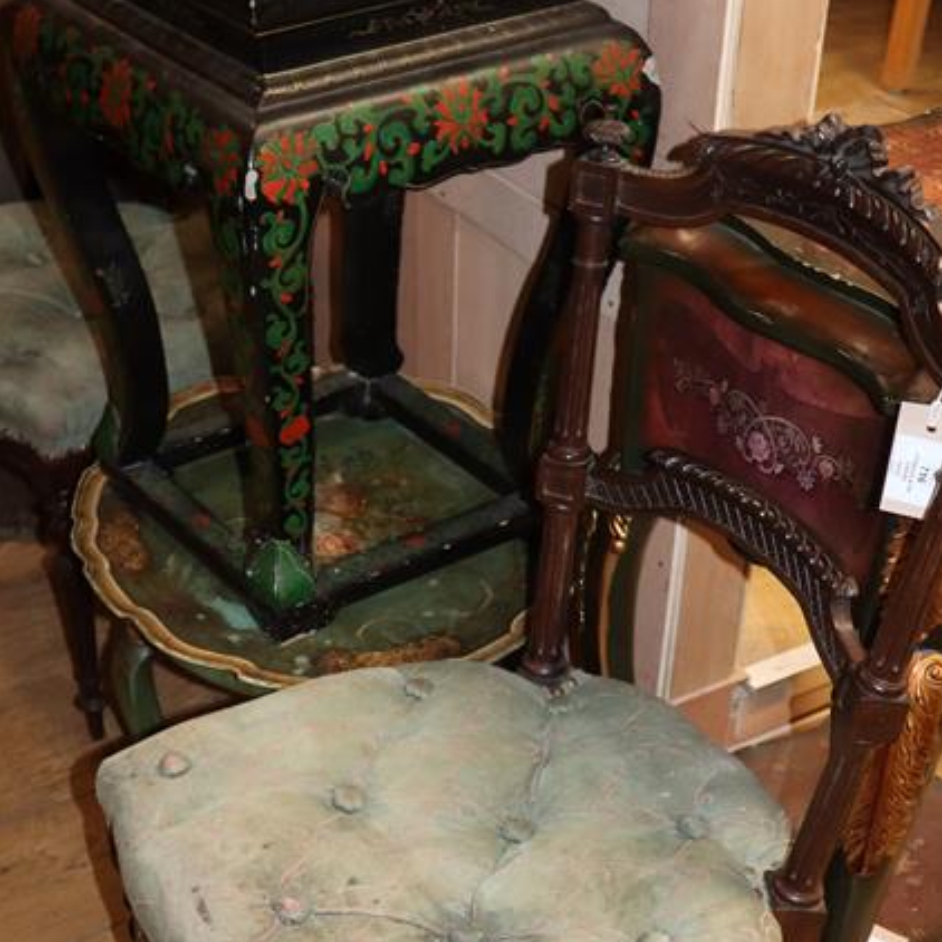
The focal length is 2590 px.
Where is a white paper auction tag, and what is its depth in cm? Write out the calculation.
Position in the image: (916, 458)
Endpoints: (902, 514), (936, 400)
Apparent span = sqrt((936 - 902)^2 + (514 - 400)^2) = 119 px
Physical span ≈ 6.9 cm
Depth = focal length * physical span / apparent span = 2590 * 6.9 / 119 = 150.2 cm
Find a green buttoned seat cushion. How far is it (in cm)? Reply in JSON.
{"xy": [454, 923], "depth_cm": 160.3}
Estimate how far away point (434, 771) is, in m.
1.69
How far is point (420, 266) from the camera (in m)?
2.22
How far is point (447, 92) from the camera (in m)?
1.71
